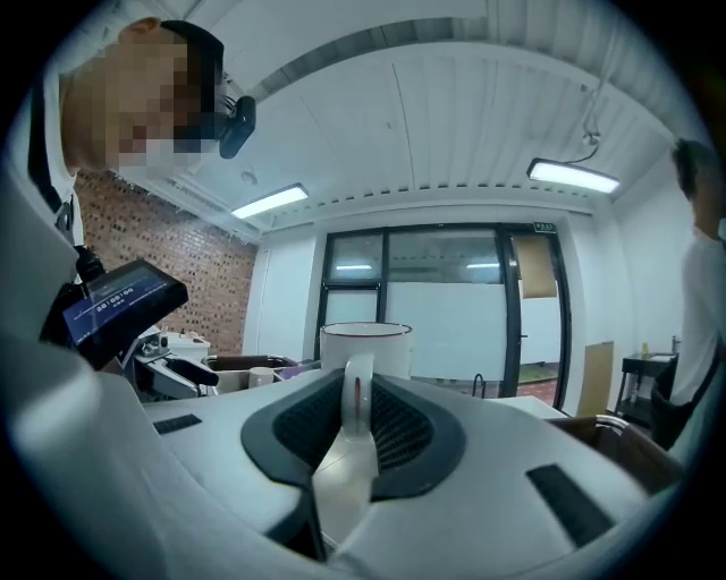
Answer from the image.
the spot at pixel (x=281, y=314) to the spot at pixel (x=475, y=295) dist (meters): 2.77
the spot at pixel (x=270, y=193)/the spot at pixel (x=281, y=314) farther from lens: spot at pixel (x=281, y=314)
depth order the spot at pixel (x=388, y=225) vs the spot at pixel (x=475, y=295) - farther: spot at pixel (x=388, y=225)
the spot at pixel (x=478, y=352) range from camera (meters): 1.81
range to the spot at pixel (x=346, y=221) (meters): 2.44
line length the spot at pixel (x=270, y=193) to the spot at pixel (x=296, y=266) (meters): 1.19
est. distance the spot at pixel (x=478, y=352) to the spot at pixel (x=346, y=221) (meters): 2.54
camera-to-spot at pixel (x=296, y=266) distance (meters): 2.55
